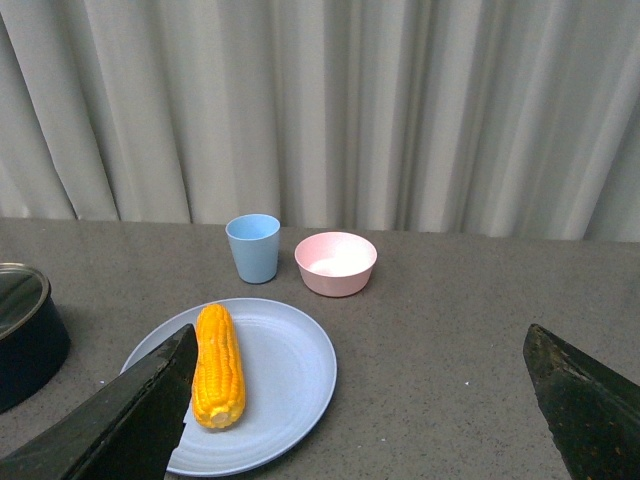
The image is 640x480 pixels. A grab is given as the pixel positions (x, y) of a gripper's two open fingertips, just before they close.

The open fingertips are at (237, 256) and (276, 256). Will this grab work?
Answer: No

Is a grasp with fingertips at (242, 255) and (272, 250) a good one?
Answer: No

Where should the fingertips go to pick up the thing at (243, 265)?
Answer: [[227, 258], [285, 247]]

